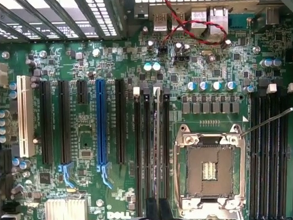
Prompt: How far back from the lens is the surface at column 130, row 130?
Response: About 0.242 meters from the camera.

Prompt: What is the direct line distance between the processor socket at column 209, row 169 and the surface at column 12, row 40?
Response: About 0.253 meters.

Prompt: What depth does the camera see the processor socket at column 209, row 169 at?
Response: 0.242 meters from the camera.

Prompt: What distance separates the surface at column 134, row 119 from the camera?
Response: Its depth is about 0.240 meters.

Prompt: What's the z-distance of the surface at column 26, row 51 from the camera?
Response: Approximately 0.242 meters.

